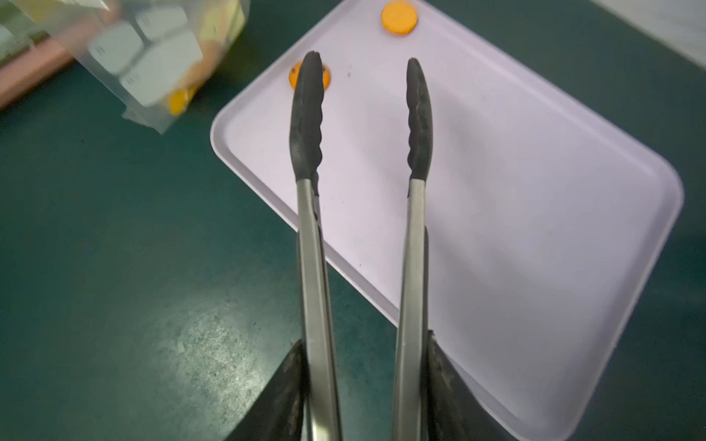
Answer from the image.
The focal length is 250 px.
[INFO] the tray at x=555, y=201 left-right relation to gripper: right
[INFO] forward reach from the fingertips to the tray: 0.16 meters
